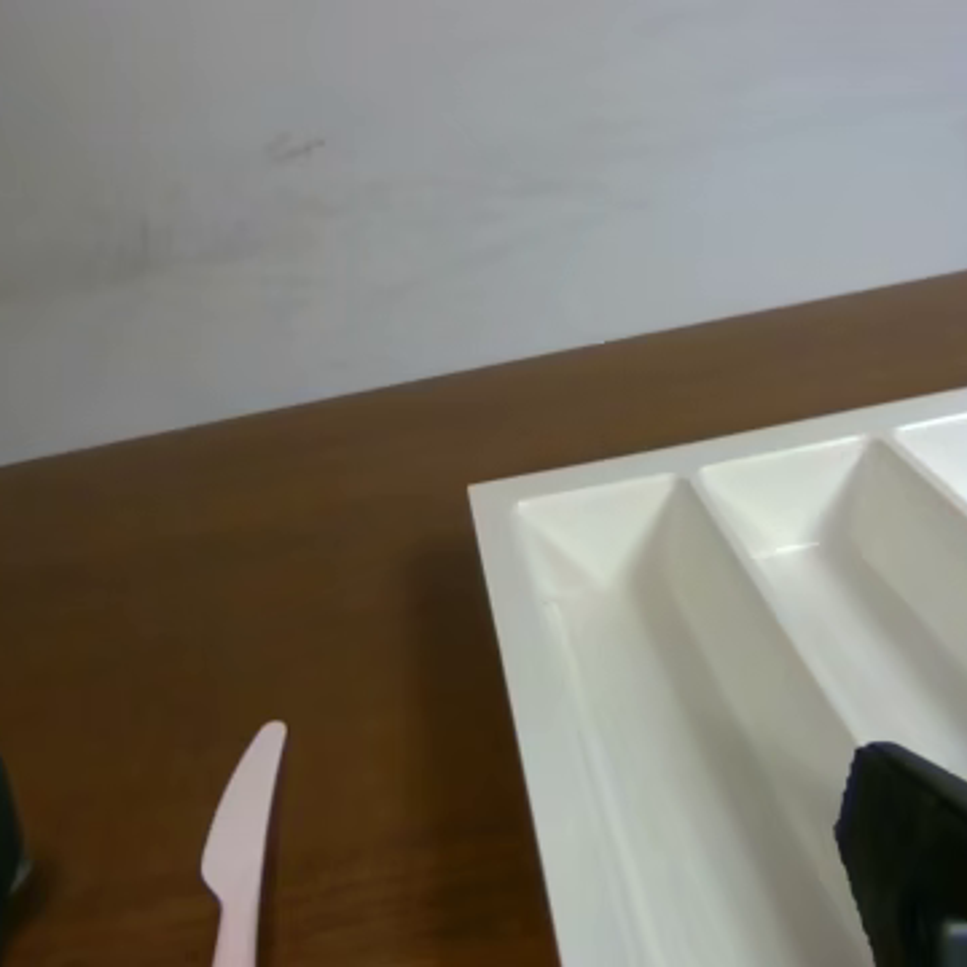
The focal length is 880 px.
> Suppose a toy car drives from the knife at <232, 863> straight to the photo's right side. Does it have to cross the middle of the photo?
Yes.
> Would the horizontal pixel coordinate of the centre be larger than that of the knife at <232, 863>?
Yes.
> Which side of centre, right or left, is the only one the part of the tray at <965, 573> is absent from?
Left.
